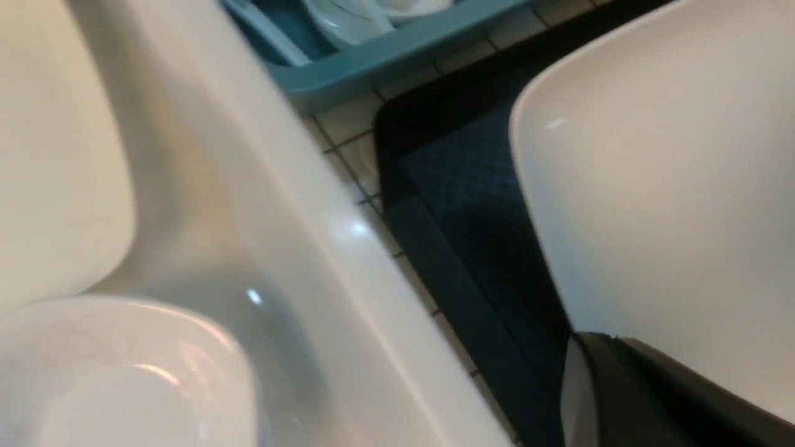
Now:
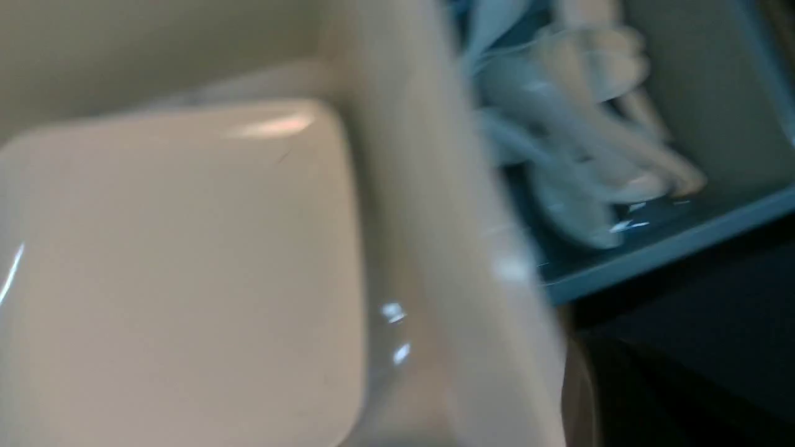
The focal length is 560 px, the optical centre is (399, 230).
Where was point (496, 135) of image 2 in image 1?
out of view
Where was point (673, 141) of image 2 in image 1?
out of view
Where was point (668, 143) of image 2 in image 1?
out of view
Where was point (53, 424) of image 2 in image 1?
out of view
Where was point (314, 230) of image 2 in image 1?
[45, 72]
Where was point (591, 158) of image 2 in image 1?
out of view
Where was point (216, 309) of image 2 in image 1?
out of view
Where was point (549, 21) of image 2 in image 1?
out of view
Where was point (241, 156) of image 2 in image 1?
out of view
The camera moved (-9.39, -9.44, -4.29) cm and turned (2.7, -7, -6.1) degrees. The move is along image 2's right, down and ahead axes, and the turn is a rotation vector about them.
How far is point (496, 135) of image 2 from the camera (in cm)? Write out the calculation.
In image 1: out of view, so can't triangulate
Estimated depth ≈ 39.4 cm
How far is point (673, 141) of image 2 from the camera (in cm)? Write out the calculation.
In image 1: out of view, so can't triangulate
Estimated depth ≈ 43.3 cm
